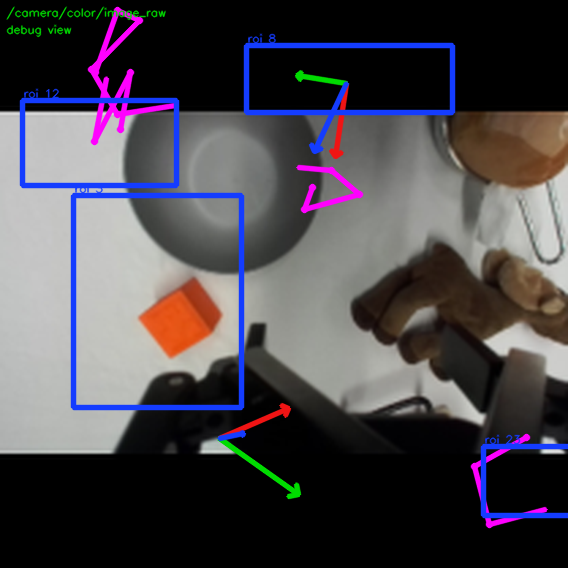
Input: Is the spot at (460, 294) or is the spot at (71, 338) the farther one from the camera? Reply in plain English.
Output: The spot at (71, 338) is more distant.
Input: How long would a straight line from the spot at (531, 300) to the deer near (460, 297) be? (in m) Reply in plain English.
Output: 0.06 meters
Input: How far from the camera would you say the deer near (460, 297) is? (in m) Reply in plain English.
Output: Its depth is about 0.33 meters.
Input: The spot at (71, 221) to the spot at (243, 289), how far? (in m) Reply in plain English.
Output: 0.20 meters or so.
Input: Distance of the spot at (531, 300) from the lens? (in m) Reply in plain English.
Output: That's 0.31 meters.
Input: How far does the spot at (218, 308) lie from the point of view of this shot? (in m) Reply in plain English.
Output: The depth is 0.38 meters.
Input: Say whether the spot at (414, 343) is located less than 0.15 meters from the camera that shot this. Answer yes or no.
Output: No.
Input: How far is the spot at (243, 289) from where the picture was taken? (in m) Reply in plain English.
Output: Close to 0.38 meters.
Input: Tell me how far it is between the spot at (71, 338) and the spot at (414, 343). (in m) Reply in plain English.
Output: Close to 0.40 meters.
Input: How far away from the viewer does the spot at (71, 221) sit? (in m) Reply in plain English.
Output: The camera is 0.36 meters from the spot at (71, 221).
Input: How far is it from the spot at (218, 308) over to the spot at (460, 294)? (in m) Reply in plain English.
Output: That's roughly 0.26 meters.
